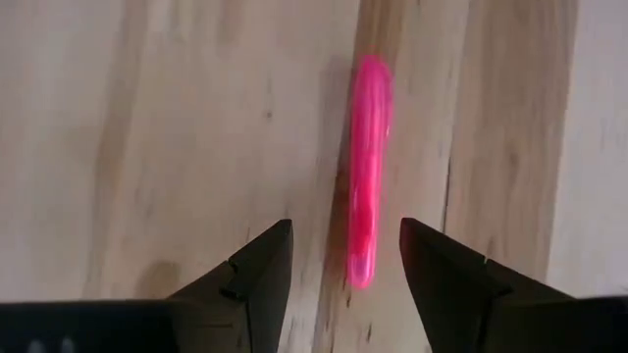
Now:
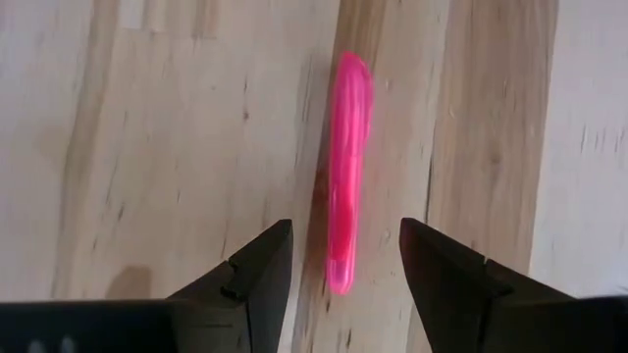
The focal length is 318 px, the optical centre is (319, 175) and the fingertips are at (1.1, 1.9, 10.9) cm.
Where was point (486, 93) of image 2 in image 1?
[504, 94]
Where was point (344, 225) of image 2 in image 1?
[364, 223]
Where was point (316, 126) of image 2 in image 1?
[337, 126]
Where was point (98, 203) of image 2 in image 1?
[127, 202]
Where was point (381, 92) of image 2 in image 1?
[400, 93]
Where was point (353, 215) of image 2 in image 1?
[373, 213]
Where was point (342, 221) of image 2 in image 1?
[363, 218]
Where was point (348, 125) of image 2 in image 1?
[369, 126]
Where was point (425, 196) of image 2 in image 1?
[444, 194]
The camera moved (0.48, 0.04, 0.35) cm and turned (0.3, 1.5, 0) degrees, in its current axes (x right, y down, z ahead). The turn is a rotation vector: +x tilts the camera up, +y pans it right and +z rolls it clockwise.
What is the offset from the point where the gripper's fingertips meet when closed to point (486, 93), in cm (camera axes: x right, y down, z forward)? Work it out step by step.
Match in image 1: (504, 94)
Lens distortion: small
Corrected for the turn = (504, 94) rotated by (-0.3, -1.5, 0) degrees = (493, 97)
Disparity in x = 493 - 486 = 7 px, too small to triangulate
Depth by eye ≈ 12.7 cm
Right of the camera = (x - centre x) × depth / focal length = (486 - 319) × 12.7 / 318 = 6.7 cm
Down from the camera = (y - centre y) × depth / focal length = (93 - 175) × 12.7 / 318 = -3.3 cm
Offset = (right, down, depth) - fingertips = (6.7, -3.3, 12.7) - (1.1, 1.9, 10.9) = (5.6, -5.2, 1.8) cm
Would the fingertips close on that exact spot? no
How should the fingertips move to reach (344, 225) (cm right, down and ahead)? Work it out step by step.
Match in image 1: (364, 223)
Lens distortion: small
Corrected for the turn = (364, 223) rotated by (-0.3, -1.5, 0) degrees = (356, 225)
Disparity in x = 356 - 344 = 12 px
Pixels from centre = 356 - 319 = 37 px
Depth = (focal length × move right - pixels from centre × move ahead) / disparity = (318 × 0.48 - 37 × 0.35) / 12 = (152.64 - 12.95) / 12 = 139.69 / 12 = 11.6 cm
Right of the camera = (x - centre x) × depth / focal length = (344 - 319) × 11.6 / 318 = 0.9 cm
Down from the camera = (y - centre y) × depth / focal length = (225 - 175) × 11.6 / 318 = 1.8 cm
Offset = (right, down, depth) - fingertips = (0.9, 1.8, 11.6) - (1.1, 1.9, 10.9) = (-0.2, -0.1, 0.7) cm
Would the fingertips close on that exact spot? maybe
